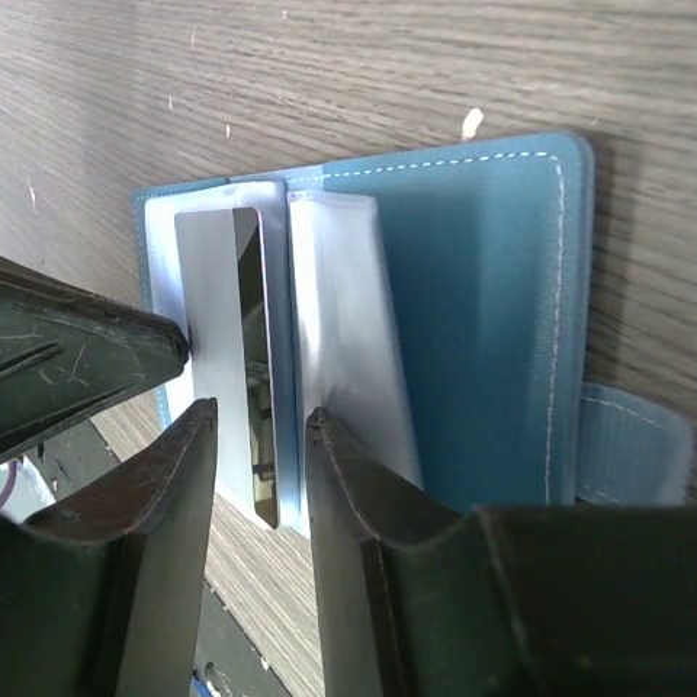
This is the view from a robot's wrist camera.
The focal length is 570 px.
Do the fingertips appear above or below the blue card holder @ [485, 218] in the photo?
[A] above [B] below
[B] below
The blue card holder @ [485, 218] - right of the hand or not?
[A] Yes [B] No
[A] Yes
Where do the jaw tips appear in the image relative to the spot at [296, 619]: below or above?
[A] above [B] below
[A] above
